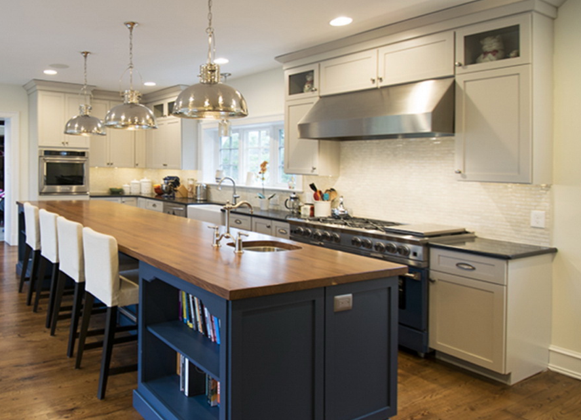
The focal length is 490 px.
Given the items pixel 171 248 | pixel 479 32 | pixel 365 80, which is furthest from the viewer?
pixel 365 80

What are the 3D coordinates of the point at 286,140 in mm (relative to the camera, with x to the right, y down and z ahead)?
(-43, -732, 5210)

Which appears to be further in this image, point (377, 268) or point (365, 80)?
point (365, 80)

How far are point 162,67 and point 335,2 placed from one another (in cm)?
305

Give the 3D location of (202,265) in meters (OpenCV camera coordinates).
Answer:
(-0.43, 0.27, 2.37)

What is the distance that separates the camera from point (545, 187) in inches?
136

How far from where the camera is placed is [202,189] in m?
7.39

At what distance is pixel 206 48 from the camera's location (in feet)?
16.4

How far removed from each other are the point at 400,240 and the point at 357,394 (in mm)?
1534

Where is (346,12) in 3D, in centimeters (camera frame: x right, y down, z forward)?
(43, -153, 384)

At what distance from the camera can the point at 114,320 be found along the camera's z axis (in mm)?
2921

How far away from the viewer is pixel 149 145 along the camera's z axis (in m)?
8.32

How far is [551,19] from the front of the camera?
3.38 m

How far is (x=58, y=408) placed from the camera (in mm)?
2726

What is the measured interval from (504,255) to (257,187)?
379 cm

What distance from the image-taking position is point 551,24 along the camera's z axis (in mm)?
3391

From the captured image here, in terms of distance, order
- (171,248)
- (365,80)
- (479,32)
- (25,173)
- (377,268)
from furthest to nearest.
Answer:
(25,173)
(365,80)
(479,32)
(171,248)
(377,268)

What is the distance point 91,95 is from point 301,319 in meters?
6.84

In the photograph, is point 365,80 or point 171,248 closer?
point 171,248

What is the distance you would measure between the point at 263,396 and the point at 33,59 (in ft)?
17.5

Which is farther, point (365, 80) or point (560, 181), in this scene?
point (365, 80)

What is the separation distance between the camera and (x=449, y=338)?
3.46 metres

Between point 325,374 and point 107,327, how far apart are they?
1430 millimetres
